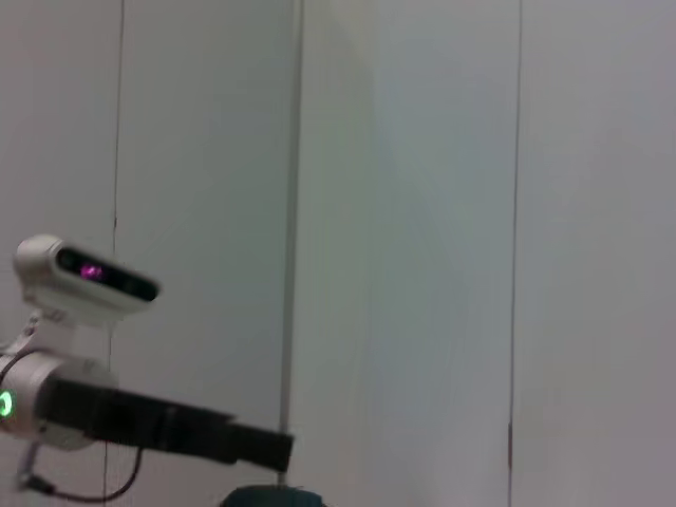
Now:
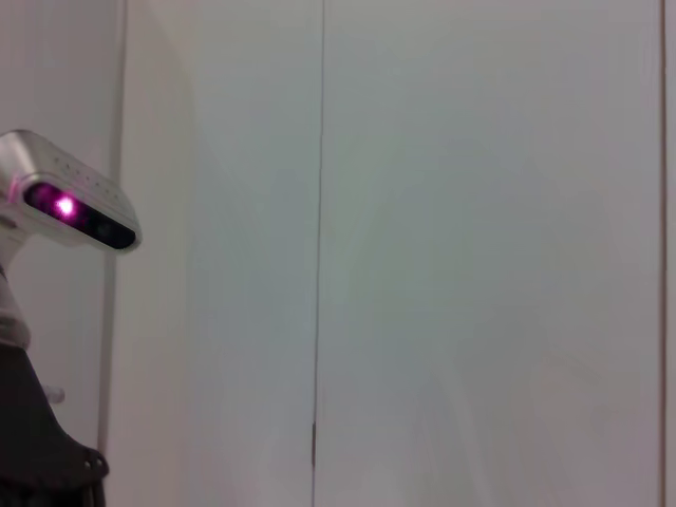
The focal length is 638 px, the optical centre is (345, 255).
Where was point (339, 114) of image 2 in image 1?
[546, 92]
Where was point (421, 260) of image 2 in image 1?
[650, 252]
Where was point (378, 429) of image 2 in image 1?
[590, 435]
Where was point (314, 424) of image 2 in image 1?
[511, 422]
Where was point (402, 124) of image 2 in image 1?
[627, 99]
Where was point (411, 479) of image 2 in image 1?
[631, 493]
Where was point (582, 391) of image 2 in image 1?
out of view
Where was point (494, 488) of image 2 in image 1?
out of view
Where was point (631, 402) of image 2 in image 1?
out of view
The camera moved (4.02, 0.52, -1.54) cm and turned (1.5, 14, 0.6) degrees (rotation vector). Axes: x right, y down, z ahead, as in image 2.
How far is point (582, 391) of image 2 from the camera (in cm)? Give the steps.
In image 1: out of view, so can't triangulate
Estimated depth: about 42.1 cm
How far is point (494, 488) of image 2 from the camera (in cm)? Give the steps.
In image 1: out of view, so can't triangulate
Estimated depth: about 47.5 cm
